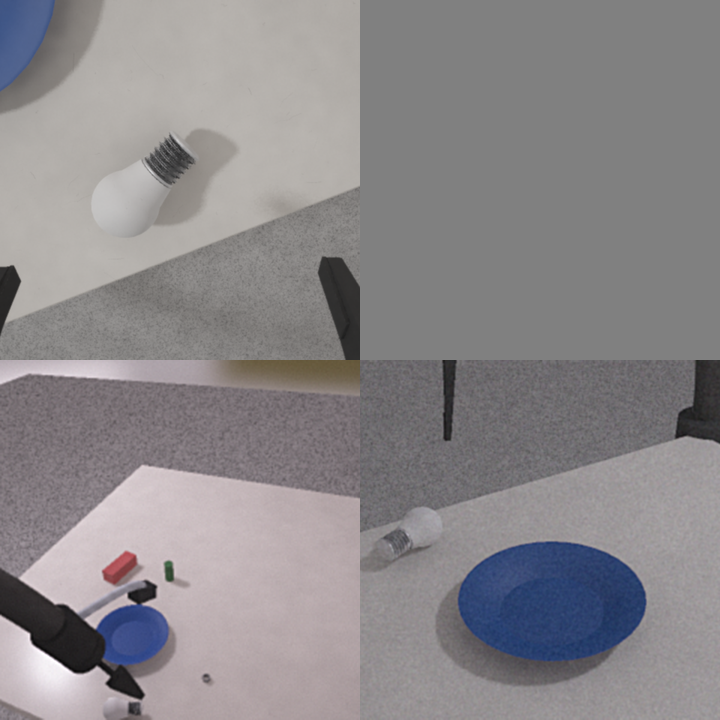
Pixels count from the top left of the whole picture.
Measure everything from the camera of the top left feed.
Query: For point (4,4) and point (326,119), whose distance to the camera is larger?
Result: Point (326,119)
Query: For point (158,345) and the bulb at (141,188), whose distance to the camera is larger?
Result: Point (158,345)
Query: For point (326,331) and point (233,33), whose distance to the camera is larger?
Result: Point (326,331)
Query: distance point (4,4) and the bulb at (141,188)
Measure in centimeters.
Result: ~12.7 cm
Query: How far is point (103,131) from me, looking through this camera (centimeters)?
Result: ~25.7 cm
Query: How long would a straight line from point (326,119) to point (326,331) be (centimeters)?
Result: ~112.0 cm
